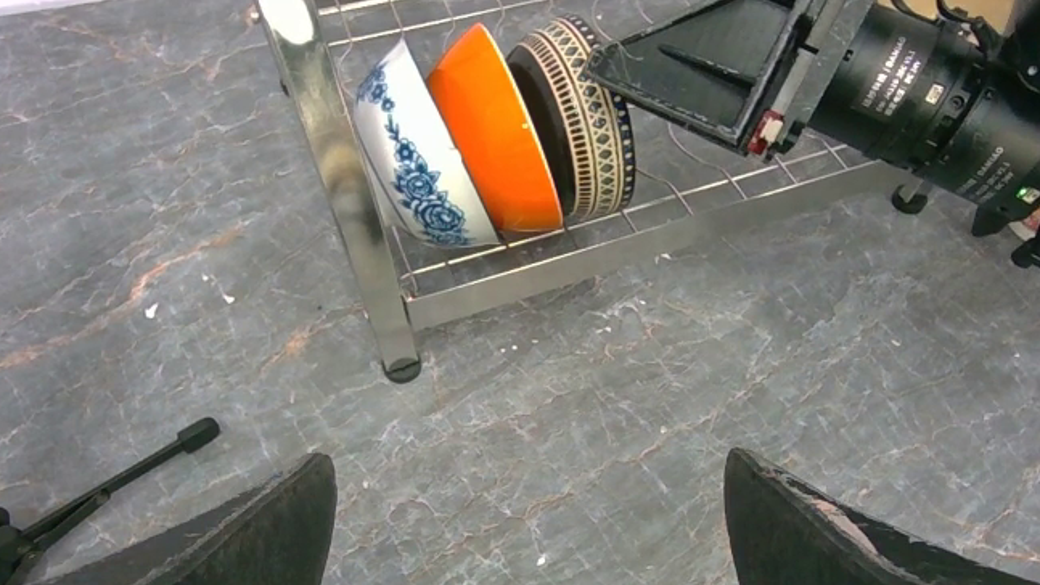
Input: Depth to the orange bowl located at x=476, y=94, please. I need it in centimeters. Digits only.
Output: 33.9
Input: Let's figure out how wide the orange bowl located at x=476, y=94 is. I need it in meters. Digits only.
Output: 0.037
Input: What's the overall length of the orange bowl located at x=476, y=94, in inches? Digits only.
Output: 4.0
